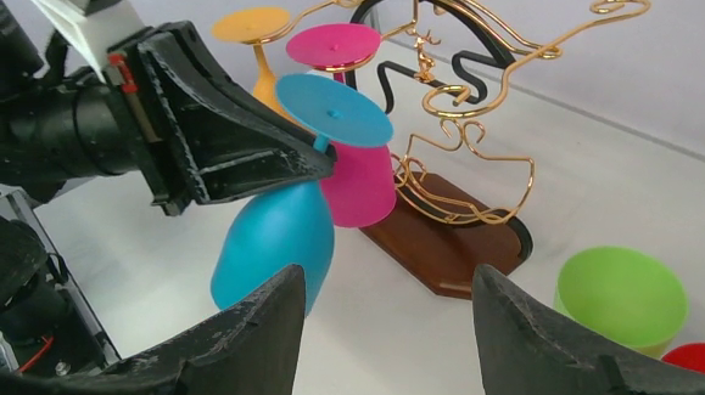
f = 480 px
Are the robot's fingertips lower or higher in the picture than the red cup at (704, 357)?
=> Higher.
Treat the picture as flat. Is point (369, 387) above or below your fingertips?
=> Below.
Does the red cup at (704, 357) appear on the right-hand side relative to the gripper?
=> Yes.
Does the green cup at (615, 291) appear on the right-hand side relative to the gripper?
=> Yes.
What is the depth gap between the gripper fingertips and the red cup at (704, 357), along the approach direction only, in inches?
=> 1.2 in.
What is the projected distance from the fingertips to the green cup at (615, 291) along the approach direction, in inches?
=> 3.9 in.
